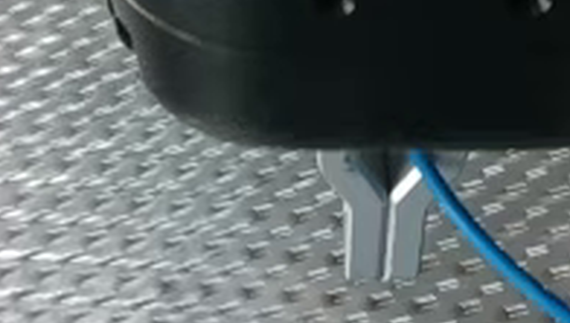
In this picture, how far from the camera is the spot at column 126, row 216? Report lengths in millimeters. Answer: 437mm
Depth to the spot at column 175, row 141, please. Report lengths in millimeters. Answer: 452mm
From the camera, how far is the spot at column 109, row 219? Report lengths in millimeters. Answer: 439mm
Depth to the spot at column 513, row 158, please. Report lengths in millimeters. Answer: 422mm
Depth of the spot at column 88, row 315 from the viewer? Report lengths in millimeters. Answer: 419mm
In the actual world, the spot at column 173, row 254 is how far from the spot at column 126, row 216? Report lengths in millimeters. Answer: 32mm
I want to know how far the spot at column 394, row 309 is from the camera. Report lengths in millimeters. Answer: 398mm
